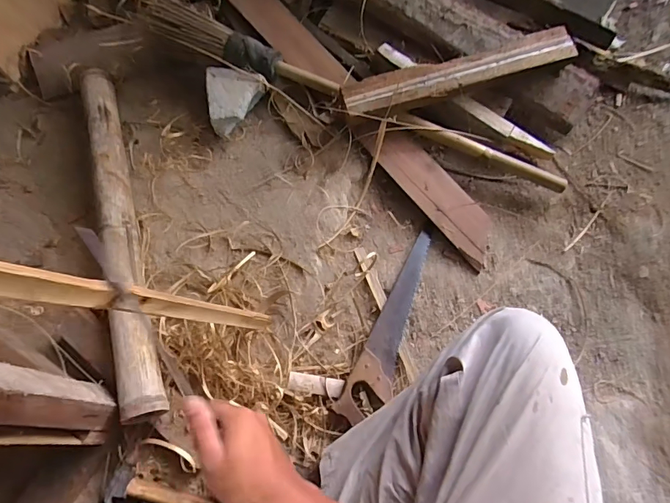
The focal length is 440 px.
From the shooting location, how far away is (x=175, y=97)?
0.924 m

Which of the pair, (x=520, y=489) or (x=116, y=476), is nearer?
(x=520, y=489)

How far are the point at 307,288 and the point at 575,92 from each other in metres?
0.647

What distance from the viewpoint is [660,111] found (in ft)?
2.975

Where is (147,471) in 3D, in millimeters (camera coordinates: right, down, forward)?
(-286, 336, 671)

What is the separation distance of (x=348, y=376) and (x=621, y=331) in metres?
0.481

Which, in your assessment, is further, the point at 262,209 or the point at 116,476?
the point at 262,209

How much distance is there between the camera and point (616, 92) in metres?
0.924

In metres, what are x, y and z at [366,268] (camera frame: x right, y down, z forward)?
(0.057, 0.031, 0.801)

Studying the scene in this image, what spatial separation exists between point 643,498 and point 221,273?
2.481 feet

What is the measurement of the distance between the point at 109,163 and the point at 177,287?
0.871 feet

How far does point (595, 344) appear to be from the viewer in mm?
759

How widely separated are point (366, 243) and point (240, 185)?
27.0 cm

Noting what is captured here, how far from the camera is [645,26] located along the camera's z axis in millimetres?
988

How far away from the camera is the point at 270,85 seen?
86.7 centimetres

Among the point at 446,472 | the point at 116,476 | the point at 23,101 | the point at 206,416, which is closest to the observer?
the point at 206,416

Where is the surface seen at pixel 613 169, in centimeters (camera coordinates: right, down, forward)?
(54.6, -16.2, 86.4)

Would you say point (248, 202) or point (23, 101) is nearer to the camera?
point (248, 202)

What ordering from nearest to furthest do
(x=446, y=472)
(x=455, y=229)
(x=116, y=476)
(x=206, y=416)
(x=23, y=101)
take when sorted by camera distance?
(x=206, y=416)
(x=446, y=472)
(x=116, y=476)
(x=455, y=229)
(x=23, y=101)

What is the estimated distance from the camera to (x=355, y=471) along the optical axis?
22.16 inches

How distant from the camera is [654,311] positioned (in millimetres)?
771

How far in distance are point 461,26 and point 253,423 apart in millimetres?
833

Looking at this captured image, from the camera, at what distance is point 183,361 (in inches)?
27.19
